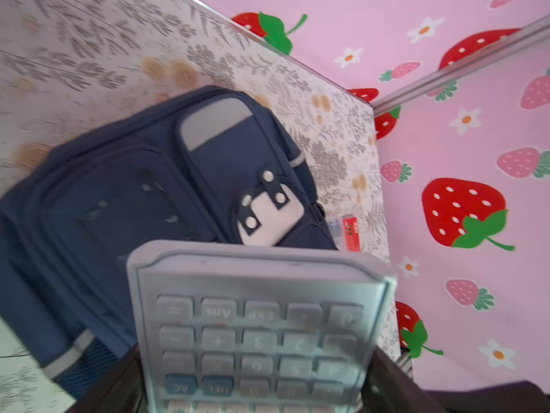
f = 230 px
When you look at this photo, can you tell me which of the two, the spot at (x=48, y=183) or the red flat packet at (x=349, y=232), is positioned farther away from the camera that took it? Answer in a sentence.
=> Of the spot at (x=48, y=183) and the red flat packet at (x=349, y=232), the one with the larger depth is the red flat packet at (x=349, y=232).
